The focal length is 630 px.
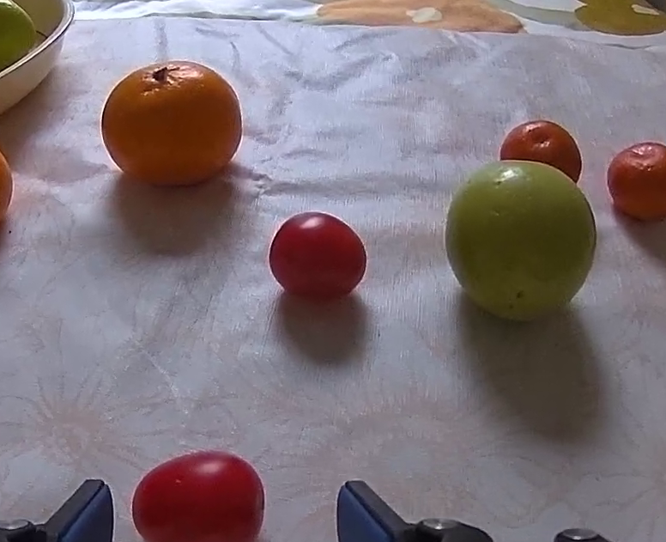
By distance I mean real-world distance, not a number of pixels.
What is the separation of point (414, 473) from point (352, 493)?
6.5cm

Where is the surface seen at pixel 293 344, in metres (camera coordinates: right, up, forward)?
(-0.013, -0.025, 0.214)

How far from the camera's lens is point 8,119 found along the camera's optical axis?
311mm

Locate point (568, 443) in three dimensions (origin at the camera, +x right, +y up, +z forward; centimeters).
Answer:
(7.8, -5.3, 19.2)

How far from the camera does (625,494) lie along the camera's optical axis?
17.9 centimetres

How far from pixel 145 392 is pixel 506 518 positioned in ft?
0.39

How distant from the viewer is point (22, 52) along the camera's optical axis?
332 mm

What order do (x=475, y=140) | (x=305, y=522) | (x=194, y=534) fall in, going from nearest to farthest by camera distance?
(x=194, y=534)
(x=305, y=522)
(x=475, y=140)

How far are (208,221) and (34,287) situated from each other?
7.4 centimetres

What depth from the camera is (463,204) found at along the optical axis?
0.21 meters

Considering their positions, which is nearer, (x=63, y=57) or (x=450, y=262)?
(x=450, y=262)

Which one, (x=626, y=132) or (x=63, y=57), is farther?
(x=63, y=57)

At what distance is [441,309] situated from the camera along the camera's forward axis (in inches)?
8.99

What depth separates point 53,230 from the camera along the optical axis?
250mm

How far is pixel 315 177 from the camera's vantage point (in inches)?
10.96

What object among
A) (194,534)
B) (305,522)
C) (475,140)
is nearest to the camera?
(194,534)

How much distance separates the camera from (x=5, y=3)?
0.32 metres

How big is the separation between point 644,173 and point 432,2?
2.291 feet

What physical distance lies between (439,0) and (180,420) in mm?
838

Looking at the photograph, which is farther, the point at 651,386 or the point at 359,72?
the point at 359,72

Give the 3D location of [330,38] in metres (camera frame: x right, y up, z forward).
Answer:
(0.003, 0.142, 0.375)

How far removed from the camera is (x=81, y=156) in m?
0.28

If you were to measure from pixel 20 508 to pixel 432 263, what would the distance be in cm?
17.0
